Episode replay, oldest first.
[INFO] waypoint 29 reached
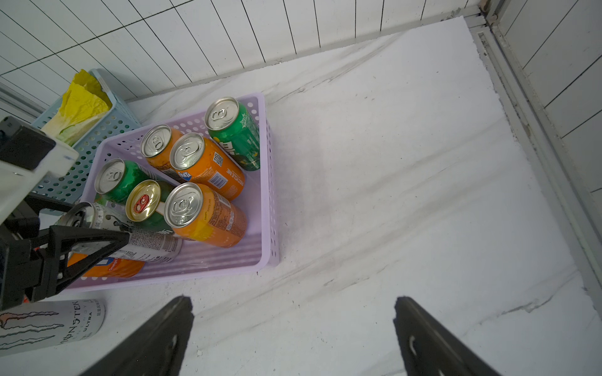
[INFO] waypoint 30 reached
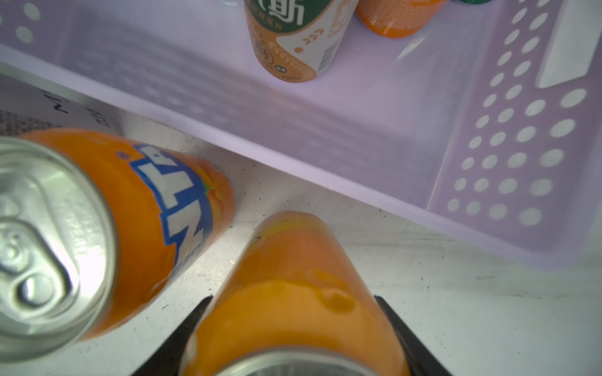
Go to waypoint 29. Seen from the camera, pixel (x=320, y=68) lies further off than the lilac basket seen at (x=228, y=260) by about 10 centimetres.
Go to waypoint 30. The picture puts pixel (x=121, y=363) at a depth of 17 centimetres.
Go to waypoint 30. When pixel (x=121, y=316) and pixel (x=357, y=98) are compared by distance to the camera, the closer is pixel (x=121, y=316).
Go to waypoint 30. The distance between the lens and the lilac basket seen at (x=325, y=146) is 17 centimetres.
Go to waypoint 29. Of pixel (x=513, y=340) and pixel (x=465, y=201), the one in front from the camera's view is pixel (x=513, y=340).
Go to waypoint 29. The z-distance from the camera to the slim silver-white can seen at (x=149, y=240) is 31 centimetres.
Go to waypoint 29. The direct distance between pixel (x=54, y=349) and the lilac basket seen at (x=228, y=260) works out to 34 centimetres.
